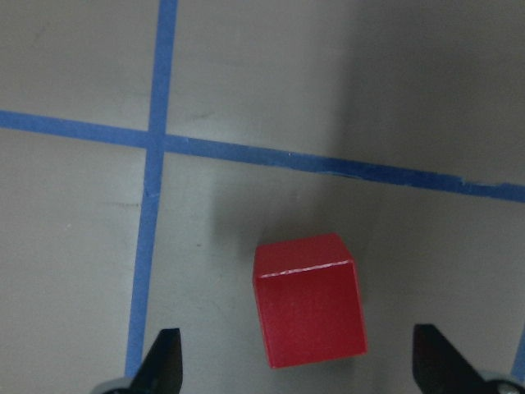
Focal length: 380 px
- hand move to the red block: 0.6 centimeters to the right, then 1.8 centimeters up, then 1.9 centimeters forward.
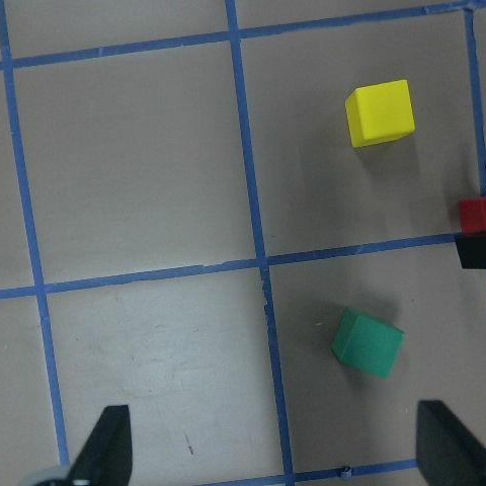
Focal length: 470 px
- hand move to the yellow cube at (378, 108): 12.2 centimeters to the right, then 15.3 centimeters up, then 30.5 centimeters forward.
